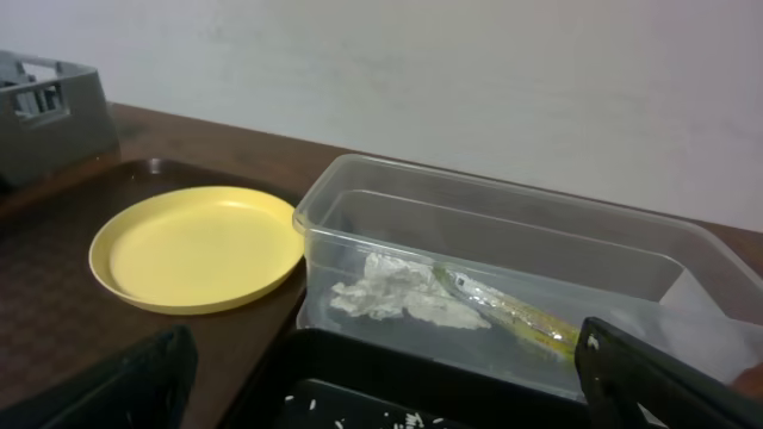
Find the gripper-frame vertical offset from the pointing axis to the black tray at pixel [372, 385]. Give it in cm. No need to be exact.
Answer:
The up/down offset of the black tray at pixel [372, 385] from the tool axis, in the end effector's frame, is 14 cm down.
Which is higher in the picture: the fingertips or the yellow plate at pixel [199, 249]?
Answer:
In the picture, the yellow plate at pixel [199, 249] appears higher than the fingertips.
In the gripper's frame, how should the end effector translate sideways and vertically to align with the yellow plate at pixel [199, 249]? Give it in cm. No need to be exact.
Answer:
Move the gripper 17 cm left and 11 cm down.
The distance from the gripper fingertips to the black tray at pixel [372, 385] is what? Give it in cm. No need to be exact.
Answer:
The gap is 18 cm.
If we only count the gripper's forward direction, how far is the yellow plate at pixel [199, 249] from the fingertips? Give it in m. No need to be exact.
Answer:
Estimated 0.25 m.
